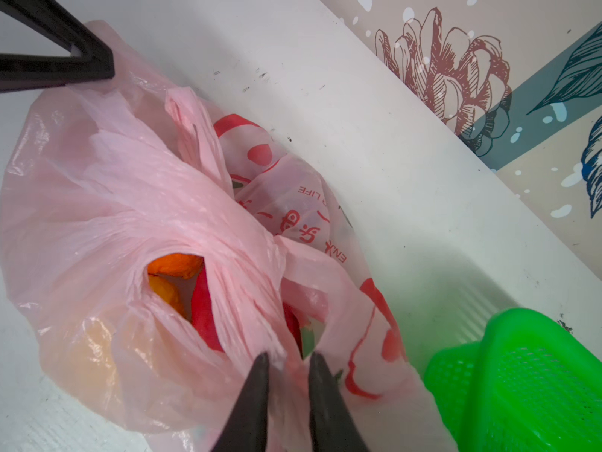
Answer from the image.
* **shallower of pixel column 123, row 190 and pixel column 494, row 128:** Pixel column 123, row 190
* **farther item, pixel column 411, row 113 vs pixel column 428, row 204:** Pixel column 411, row 113
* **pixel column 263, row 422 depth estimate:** 0.069 m
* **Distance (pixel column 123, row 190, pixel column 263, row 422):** 0.113 m
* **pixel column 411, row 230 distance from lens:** 0.342 m
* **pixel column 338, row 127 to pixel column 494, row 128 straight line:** 0.273 m
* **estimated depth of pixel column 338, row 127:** 0.359 m
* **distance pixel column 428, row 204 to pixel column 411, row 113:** 0.157 m
